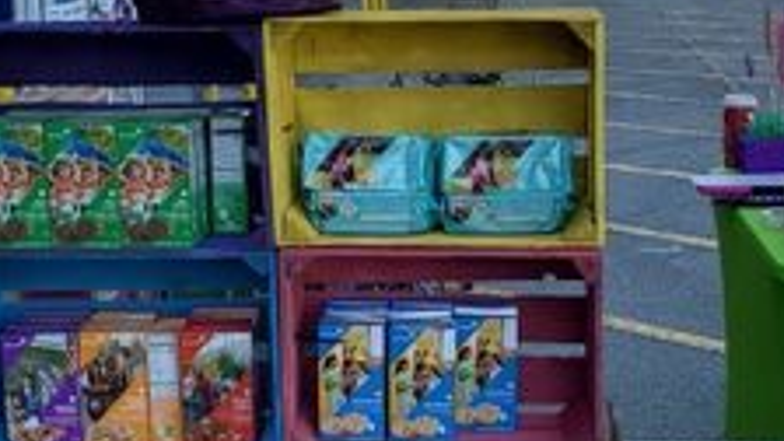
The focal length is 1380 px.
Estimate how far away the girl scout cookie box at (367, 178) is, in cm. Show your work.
Edge pixels: (299, 184), (435, 184)
Real size ≈ 30.5 cm
Apparent size = 435 - 299 = 136 px
Distance from the camera = focal length · real size / apparent size = 1380 · 30.5 / 136 = 309.5 cm
